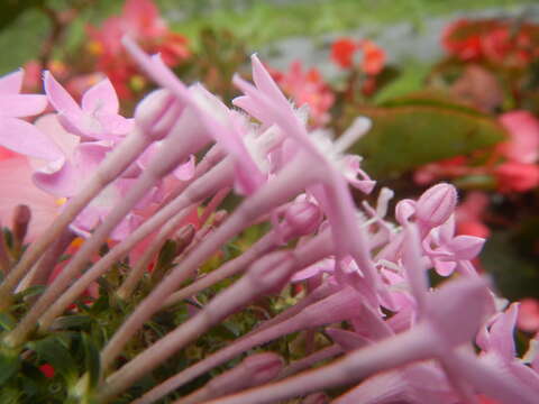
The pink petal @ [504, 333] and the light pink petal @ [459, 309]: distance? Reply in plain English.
25mm or so.

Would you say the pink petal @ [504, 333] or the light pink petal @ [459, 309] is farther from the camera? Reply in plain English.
The pink petal.

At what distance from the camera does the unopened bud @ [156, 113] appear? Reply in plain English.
The camera is 81mm from the unopened bud @ [156, 113].

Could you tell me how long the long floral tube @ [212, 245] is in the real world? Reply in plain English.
close to 23mm

